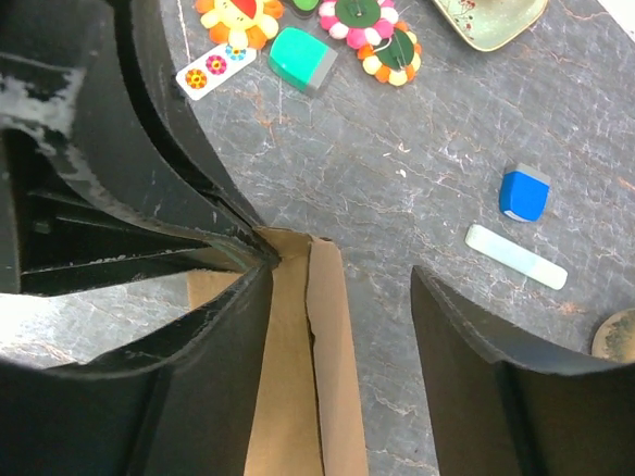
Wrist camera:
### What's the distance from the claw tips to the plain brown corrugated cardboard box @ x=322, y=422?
approx 52 millimetres

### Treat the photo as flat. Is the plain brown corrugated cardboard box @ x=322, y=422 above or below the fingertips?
below

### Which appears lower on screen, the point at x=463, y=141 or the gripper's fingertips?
the gripper's fingertips

